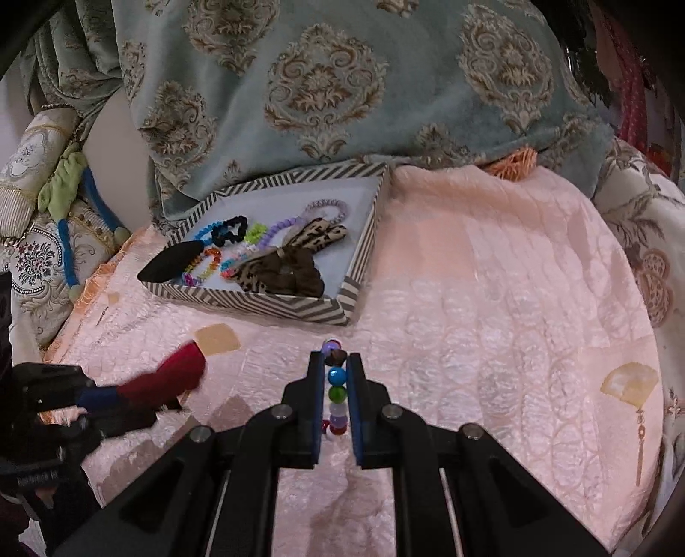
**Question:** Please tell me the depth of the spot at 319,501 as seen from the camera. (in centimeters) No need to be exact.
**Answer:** approx. 12 centimeters

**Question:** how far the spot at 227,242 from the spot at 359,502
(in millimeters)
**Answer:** approx. 357 millimeters

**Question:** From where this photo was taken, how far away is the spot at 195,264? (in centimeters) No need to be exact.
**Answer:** approx. 35 centimeters

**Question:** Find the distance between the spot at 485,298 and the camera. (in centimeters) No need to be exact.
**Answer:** approx. 18 centimeters

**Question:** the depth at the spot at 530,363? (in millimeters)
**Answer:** approx. 134 millimeters

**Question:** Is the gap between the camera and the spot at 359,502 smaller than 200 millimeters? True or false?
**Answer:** true

